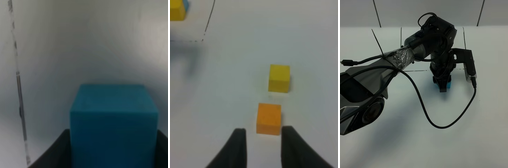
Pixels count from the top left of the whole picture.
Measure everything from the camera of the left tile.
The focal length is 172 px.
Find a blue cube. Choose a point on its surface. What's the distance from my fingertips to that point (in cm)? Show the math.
Where the fingertips would meet: pixel (115, 138), depth ≈ 10.2 cm
Blue cube: pixel (113, 119), depth ≈ 8.2 cm
Ahead = object depth - fingertip depth = 8.2 - 10.2 = -2.0 cm
Right of the fingertips ≈ -0.2 cm
Down from the fingertips ≈ -1.6 cm
Distance = √(ahead² + right² + down²) = √((-2.0)² + (-0.2)² + (-1.6)²) = 2.6 cm
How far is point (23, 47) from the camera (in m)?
0.10
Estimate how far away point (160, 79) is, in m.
0.11
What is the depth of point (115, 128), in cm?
8.3
